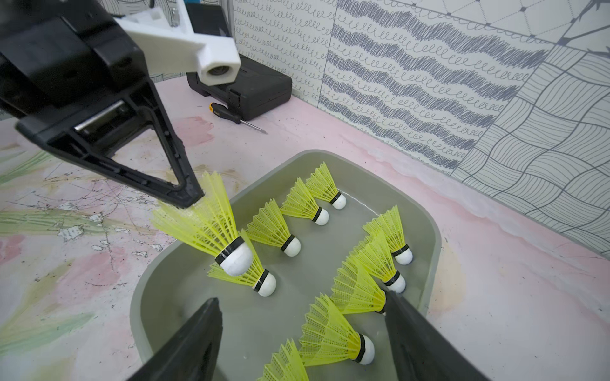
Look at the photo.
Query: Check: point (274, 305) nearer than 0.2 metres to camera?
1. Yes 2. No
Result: 2
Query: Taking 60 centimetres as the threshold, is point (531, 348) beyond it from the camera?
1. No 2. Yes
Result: 1
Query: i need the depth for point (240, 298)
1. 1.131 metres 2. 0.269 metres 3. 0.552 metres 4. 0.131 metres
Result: 2
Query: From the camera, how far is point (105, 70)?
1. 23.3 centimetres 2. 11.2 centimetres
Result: 2
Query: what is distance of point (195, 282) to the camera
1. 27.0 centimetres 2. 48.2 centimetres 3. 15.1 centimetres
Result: 1
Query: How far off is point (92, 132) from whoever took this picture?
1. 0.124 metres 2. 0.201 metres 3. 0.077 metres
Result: 1
